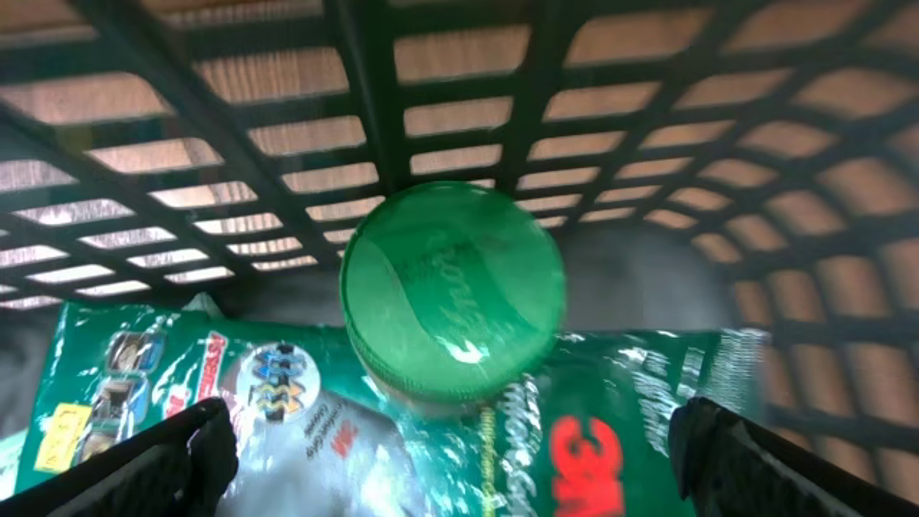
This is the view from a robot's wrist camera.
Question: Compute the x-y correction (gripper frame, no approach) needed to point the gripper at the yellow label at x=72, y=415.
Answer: left: 142 millimetres; down: 54 millimetres

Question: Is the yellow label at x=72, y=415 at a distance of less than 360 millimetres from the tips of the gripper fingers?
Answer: yes

